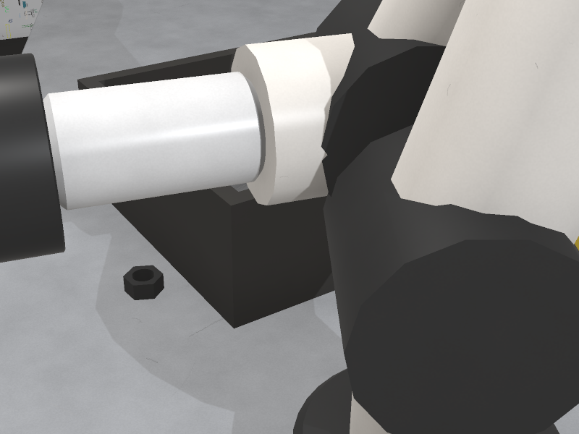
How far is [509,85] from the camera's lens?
0.25m

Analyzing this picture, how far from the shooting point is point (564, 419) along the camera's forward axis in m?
0.41

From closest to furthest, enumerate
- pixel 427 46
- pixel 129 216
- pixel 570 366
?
pixel 570 366 < pixel 427 46 < pixel 129 216

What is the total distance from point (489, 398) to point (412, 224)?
0.06 metres

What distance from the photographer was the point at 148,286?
1.573ft

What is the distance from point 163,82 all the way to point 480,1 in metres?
0.13

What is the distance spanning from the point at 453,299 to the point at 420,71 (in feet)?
0.30

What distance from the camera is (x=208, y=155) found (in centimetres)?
31.9

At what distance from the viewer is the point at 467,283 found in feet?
0.84

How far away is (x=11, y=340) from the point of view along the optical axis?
1.480 feet

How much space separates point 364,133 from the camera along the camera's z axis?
32.0 cm

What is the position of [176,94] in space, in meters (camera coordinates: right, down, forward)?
(-0.042, -0.045, 0.319)

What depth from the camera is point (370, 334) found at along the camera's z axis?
263 millimetres

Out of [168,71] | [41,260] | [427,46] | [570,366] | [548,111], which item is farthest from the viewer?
[168,71]

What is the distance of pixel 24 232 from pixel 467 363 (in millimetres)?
153

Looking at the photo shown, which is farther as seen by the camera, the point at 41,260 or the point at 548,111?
the point at 41,260

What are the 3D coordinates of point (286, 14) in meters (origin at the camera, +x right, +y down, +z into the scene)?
(-0.004, -0.222, 0.951)

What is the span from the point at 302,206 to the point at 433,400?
0.624ft

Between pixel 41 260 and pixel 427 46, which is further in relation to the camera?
pixel 41 260

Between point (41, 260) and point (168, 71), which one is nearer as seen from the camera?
point (41, 260)

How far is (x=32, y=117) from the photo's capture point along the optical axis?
0.29 metres

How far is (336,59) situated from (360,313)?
0.11 metres

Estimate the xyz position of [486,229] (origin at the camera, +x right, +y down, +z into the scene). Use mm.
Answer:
(57, 4, 252)
